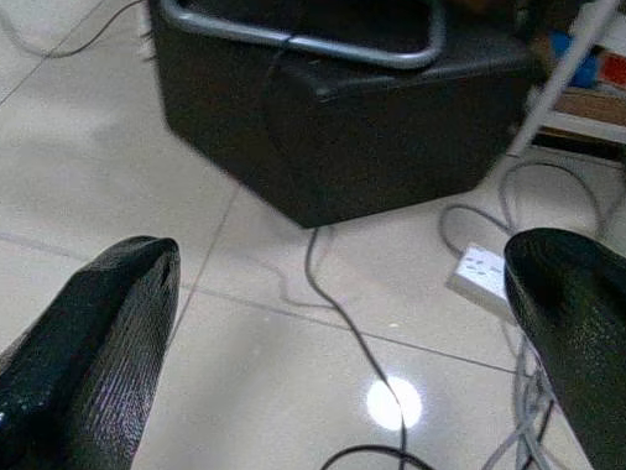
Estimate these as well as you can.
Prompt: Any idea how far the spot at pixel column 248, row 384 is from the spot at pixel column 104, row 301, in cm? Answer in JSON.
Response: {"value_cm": 72.4}

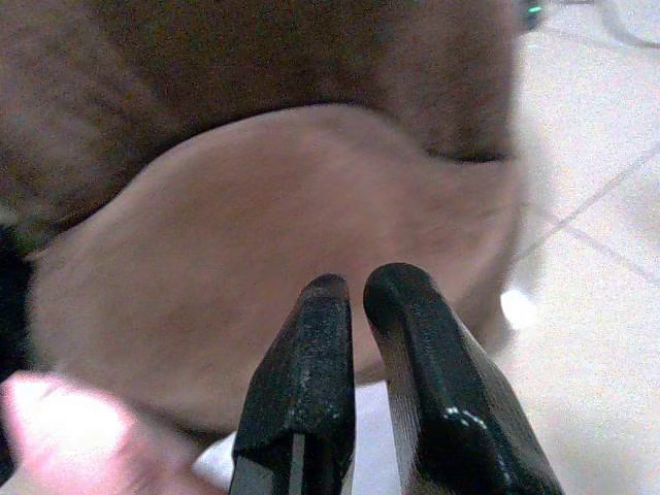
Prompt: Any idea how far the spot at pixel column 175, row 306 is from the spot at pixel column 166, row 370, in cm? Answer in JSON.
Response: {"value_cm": 7.6}

